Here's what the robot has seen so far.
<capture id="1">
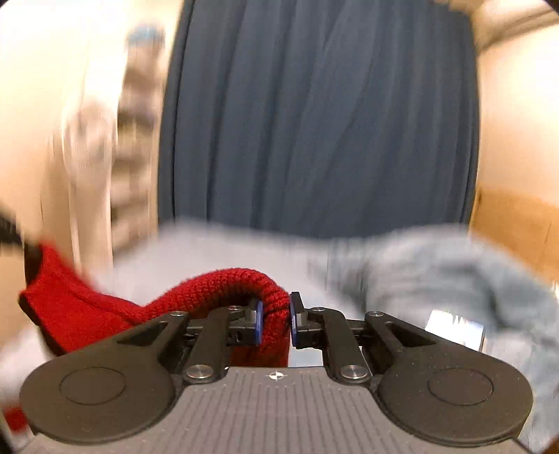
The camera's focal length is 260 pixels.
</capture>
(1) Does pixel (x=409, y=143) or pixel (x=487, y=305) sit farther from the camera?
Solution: pixel (x=409, y=143)
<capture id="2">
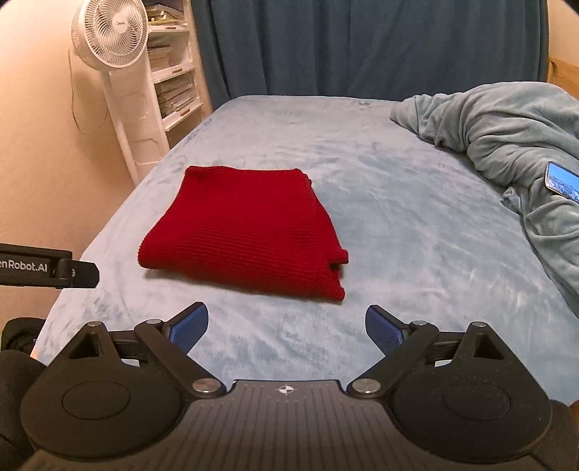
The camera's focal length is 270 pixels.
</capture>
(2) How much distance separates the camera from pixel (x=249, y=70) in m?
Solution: 1.21
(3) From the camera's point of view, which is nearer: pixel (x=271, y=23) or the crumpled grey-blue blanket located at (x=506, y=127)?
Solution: crumpled grey-blue blanket located at (x=506, y=127)
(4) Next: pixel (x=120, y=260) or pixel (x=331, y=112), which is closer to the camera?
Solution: pixel (x=120, y=260)
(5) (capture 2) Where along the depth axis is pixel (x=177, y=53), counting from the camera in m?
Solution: 1.05
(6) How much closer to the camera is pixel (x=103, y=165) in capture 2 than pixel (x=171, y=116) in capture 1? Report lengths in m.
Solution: 0.45
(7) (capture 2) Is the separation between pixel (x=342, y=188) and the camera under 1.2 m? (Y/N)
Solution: Y
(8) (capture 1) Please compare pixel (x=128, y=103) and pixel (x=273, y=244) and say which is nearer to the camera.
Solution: pixel (x=128, y=103)
